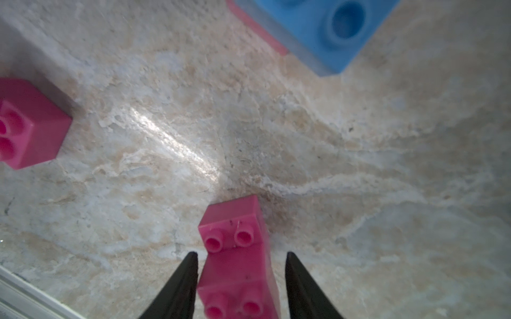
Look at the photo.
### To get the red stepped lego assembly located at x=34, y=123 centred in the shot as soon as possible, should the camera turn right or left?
left

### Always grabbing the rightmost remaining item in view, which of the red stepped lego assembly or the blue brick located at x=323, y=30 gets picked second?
the red stepped lego assembly

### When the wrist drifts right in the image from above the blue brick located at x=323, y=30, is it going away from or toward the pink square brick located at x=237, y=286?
away from

